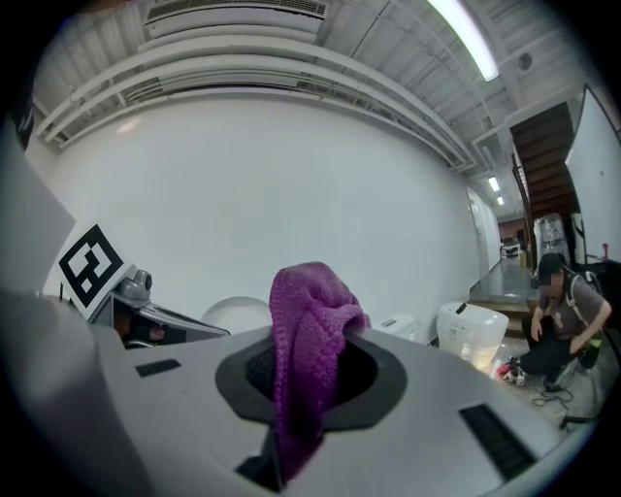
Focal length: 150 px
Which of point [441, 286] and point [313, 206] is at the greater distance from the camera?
point [441, 286]
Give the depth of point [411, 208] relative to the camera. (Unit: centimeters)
about 133.6 cm
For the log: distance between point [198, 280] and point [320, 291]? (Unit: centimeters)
about 90.1 cm
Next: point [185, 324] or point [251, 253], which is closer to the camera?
point [185, 324]
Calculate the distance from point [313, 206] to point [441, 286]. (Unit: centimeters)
about 172.3 cm
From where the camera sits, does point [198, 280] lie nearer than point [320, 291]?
no
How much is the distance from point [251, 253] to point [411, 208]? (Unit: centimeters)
about 154.3 cm
